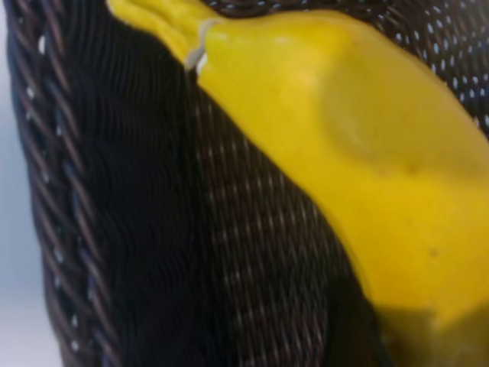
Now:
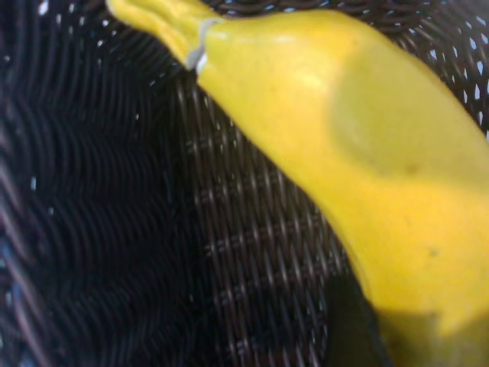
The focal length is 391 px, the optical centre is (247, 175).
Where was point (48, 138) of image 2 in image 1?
[94, 96]
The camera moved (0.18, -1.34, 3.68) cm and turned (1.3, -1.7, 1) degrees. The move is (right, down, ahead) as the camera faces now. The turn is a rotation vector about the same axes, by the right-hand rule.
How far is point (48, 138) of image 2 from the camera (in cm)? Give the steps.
Same point in image 1: (94, 96)
Lens distortion: small
With the camera's turn undone = (94, 96) rotated by (-1.3, 1.7, -1) degrees = (107, 109)
Parallax in x = 107 − 48 = 59 px
Pixels from centre = 107 − 247 = -140 px
Depth = (focal length × move right − pixels from centre × move ahead) / parallax = (391 × 0.18 − (-140) × 3.68) / 59 = (70.38 − (-515.2)) / 59 = 585.58 / 59 = 9.9 cm
